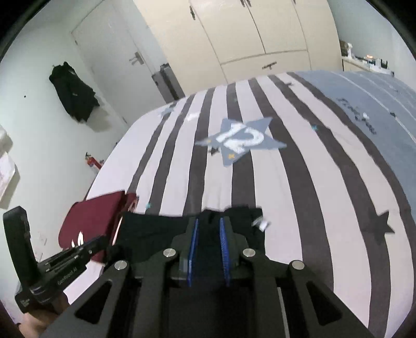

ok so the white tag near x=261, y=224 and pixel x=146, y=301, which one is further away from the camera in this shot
The white tag near x=261, y=224.

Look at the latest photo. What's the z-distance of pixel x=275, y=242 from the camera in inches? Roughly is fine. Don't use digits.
Eight inches.

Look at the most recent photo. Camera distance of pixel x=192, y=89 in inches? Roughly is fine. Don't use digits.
Fifty-two inches.

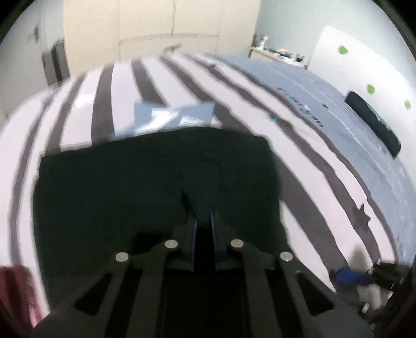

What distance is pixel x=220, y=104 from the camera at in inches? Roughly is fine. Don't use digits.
Twelve inches.

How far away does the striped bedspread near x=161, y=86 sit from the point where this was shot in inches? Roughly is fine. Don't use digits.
Thirteen inches.

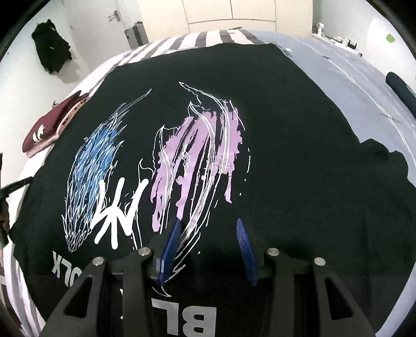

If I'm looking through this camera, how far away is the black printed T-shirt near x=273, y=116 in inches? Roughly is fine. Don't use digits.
Seven inches.

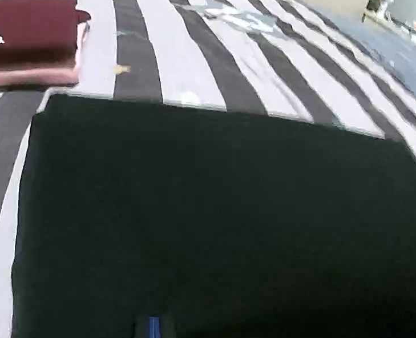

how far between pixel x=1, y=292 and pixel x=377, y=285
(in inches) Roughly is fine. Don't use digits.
Nine inches.

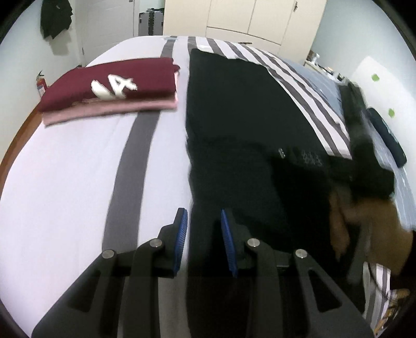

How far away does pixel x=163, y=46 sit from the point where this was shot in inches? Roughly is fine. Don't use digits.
Twenty-two inches.

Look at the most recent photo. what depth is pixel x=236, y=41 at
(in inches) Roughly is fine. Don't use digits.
Forty-six inches.

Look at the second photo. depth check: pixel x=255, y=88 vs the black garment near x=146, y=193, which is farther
Pixel x=255, y=88.

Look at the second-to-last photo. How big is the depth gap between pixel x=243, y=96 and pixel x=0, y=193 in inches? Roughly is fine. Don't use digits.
Seven inches.

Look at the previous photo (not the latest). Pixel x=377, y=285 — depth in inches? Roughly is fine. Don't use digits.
Seven inches.

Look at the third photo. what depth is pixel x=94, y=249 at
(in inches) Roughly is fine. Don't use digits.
Five inches.

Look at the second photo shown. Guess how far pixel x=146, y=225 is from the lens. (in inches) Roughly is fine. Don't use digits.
Five inches.

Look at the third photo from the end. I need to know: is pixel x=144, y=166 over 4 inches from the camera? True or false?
True.

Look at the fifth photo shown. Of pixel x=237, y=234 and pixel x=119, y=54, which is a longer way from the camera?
Pixel x=119, y=54.

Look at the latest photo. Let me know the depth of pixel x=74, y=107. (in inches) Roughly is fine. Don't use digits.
Eight inches.

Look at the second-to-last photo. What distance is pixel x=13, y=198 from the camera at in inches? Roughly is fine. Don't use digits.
Eight inches.

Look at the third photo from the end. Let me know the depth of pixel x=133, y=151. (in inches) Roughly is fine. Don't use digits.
Seven inches.

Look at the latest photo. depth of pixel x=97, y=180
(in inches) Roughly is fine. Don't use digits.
Seven inches.

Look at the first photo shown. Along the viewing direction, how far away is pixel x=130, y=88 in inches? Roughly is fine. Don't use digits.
Seventy-one inches.

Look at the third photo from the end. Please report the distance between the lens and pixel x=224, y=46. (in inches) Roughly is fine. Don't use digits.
Fourteen inches.

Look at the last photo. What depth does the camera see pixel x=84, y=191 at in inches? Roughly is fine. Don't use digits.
Six inches.

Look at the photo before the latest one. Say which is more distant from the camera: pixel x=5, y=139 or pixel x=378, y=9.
Pixel x=378, y=9.

